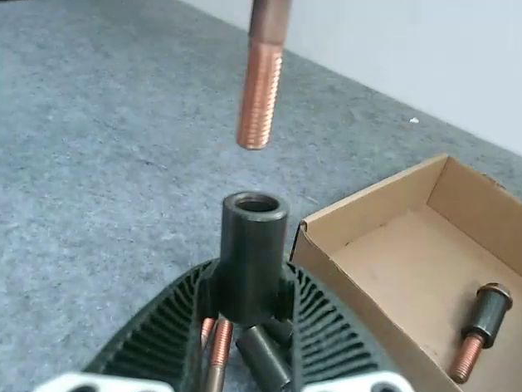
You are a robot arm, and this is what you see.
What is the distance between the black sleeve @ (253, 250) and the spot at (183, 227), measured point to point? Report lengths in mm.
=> 179 millimetres
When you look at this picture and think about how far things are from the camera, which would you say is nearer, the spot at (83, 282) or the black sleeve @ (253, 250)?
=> the black sleeve @ (253, 250)
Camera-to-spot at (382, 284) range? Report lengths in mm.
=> 255 millimetres
